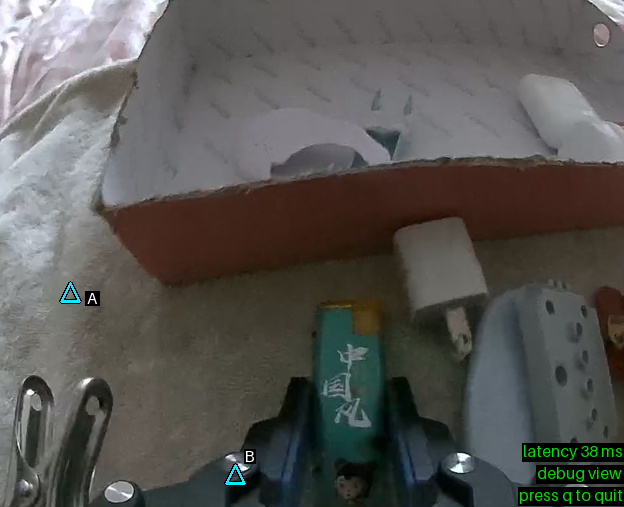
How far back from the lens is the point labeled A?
14.7 cm
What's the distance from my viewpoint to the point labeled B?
7.3 cm
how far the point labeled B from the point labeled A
12.0 cm
